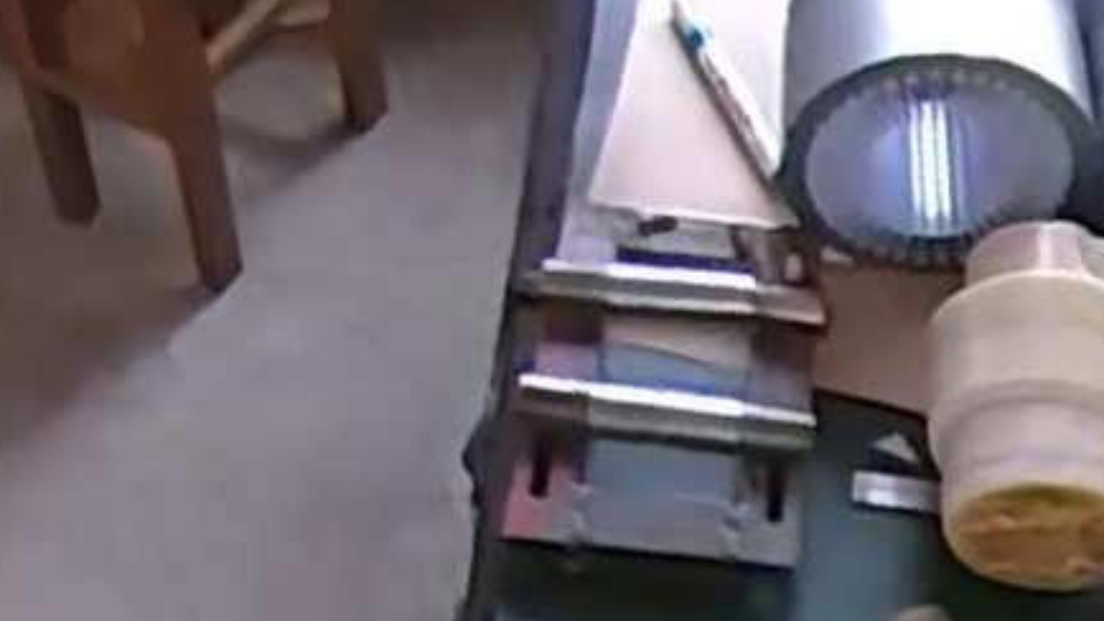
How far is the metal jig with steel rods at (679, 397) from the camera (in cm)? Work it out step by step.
Opposite edges: (510, 410), (815, 413)
Actual size ~ 14.5 cm
Size in pixels = sqrt((815 - 510)**2 + (413 - 410)**2) = 305 px
Focal length ~ 1930 px
Depth = focal length * actual size / size in pixels = 1930 * 14.5 / 305 = 91.8 cm
